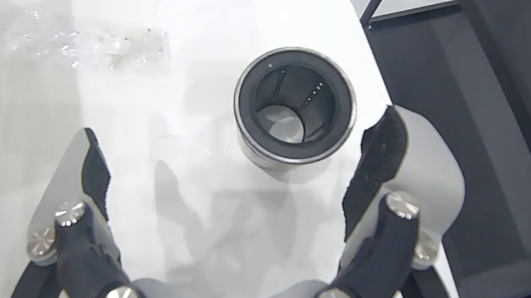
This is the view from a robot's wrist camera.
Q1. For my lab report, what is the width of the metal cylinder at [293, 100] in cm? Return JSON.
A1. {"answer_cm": 5.5}

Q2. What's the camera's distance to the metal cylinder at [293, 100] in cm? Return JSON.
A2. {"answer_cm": 17.1}

